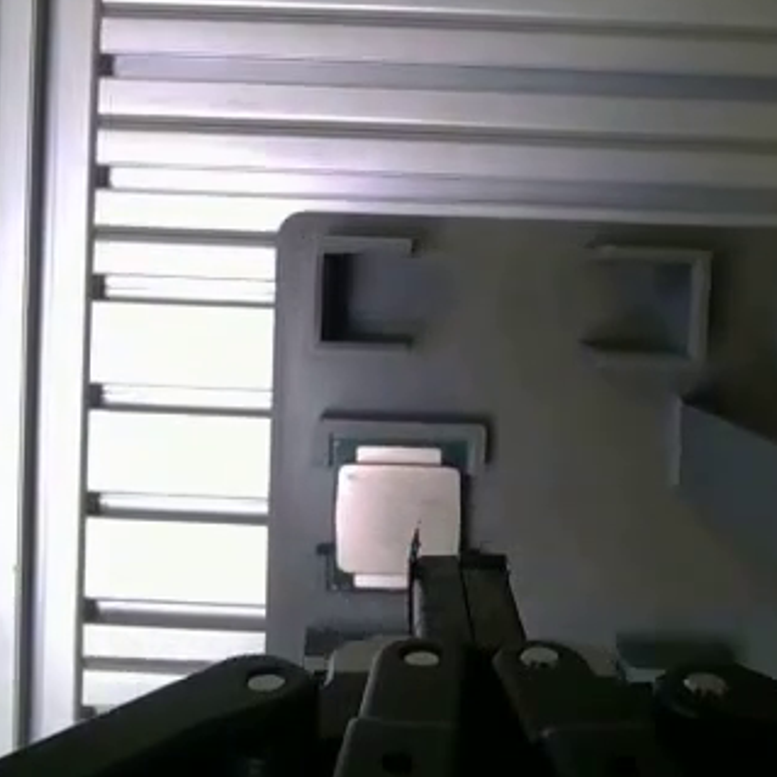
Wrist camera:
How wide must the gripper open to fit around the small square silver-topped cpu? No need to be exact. About 4 cm, judging by the image.
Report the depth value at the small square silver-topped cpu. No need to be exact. The depth is 33 cm.
